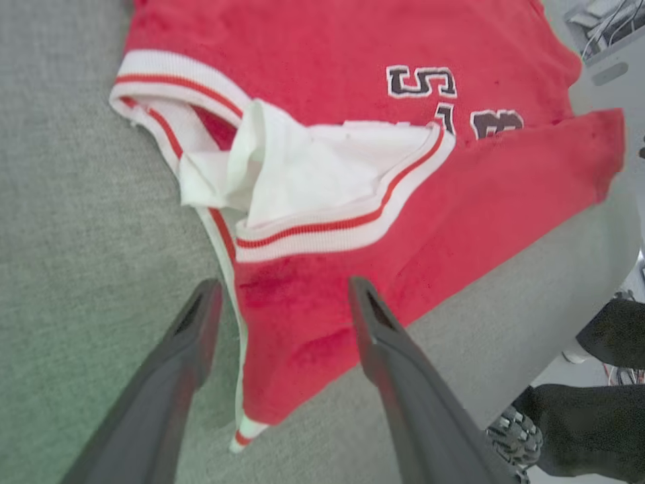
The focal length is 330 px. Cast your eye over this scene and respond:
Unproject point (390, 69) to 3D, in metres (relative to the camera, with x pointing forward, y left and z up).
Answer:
(0.230, -0.047, 0.121)

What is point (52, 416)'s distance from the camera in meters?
0.106

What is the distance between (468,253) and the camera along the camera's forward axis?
247 mm

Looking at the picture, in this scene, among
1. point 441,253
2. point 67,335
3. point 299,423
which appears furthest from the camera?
point 441,253

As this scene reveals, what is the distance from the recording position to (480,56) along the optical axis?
0.302 metres

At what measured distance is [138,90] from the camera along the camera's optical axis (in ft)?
0.421

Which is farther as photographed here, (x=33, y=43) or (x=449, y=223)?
(x=449, y=223)

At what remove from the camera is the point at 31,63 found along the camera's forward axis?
123 millimetres

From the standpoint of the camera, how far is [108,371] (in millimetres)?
116

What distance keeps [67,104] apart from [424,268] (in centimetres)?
21.2

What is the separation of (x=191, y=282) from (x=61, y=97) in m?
0.096

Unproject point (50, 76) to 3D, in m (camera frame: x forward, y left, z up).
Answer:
(0.125, 0.116, 0.071)

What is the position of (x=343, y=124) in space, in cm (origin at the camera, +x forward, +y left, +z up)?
(18.9, -1.2, 6.8)

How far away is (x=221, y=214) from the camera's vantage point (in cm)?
14.6

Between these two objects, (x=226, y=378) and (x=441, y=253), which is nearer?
(x=226, y=378)

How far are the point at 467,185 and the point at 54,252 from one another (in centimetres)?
24.2

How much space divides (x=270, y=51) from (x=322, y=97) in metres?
0.037

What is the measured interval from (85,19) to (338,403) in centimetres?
22.1

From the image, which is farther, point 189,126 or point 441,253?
point 441,253

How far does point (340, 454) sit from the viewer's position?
165mm

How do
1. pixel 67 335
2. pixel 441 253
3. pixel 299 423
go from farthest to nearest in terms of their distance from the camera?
pixel 441 253
pixel 299 423
pixel 67 335

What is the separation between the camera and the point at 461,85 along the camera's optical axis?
0.903 feet
